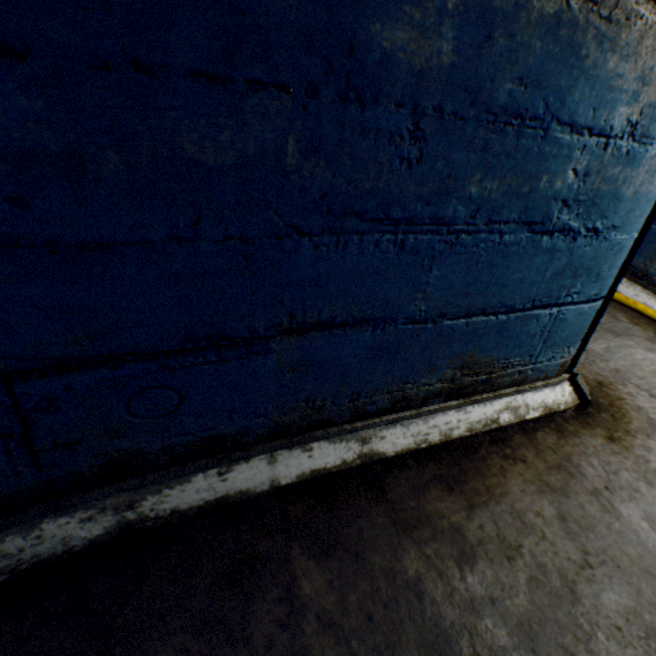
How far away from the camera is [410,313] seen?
145 cm

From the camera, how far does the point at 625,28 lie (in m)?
1.16

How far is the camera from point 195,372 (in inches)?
49.3

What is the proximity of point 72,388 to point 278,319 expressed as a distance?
54 centimetres

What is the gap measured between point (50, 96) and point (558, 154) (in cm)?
131

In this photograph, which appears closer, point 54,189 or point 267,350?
point 54,189

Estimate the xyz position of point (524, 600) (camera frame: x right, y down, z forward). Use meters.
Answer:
(0.63, 0.87, 1.30)

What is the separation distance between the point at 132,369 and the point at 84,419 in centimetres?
19

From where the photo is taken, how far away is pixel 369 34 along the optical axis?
3.13ft

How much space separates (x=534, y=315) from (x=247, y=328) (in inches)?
46.5

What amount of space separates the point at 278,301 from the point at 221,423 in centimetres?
46

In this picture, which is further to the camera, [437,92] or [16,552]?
[16,552]

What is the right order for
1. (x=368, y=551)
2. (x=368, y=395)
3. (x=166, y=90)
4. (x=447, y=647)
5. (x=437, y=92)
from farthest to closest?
(x=368, y=395)
(x=368, y=551)
(x=447, y=647)
(x=437, y=92)
(x=166, y=90)

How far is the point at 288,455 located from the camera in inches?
61.6

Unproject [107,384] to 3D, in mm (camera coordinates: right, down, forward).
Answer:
(-559, 148, 1161)

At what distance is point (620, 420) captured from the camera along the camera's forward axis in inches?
82.6

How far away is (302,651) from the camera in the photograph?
1.15 metres

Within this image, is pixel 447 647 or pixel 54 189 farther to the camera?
pixel 447 647

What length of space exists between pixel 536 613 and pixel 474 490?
1.50 feet

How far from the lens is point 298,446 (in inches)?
62.2

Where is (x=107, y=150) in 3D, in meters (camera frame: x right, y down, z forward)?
(-0.42, -0.34, 0.89)

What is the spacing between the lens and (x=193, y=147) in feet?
3.11

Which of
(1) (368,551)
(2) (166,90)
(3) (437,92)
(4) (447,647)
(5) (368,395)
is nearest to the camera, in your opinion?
(2) (166,90)
